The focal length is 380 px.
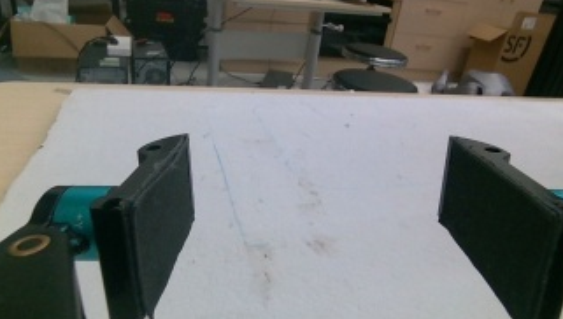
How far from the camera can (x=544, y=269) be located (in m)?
0.070

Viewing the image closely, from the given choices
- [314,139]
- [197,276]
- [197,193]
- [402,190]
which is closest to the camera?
[197,276]

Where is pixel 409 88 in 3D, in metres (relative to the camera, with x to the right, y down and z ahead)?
(0.482, -0.268, 1.422)

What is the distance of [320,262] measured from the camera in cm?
22.2

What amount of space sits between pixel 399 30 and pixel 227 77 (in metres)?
1.405

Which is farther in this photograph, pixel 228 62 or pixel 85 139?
pixel 228 62

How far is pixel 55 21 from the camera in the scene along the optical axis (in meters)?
2.201

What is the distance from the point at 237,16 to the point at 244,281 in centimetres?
258.0

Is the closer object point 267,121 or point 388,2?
point 267,121

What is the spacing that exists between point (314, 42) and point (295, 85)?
0.482 m

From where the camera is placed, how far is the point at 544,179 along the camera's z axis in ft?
1.155

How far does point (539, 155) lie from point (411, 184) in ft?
0.624

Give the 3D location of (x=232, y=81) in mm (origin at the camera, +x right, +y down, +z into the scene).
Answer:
(-334, -533, 2574)

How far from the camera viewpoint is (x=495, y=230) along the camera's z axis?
0.084 metres

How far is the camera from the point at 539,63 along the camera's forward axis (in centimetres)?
141.7

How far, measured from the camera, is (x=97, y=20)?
2410 millimetres

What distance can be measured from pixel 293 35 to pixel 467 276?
6.515 feet

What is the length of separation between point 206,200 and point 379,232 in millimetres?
118

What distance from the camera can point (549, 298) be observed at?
71 mm

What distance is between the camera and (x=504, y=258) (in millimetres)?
81

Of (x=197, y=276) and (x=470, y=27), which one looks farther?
(x=470, y=27)

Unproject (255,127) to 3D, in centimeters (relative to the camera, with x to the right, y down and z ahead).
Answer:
(-2.6, -3.2, 37.4)

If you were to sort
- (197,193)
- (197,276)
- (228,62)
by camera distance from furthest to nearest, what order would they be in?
(228,62), (197,193), (197,276)
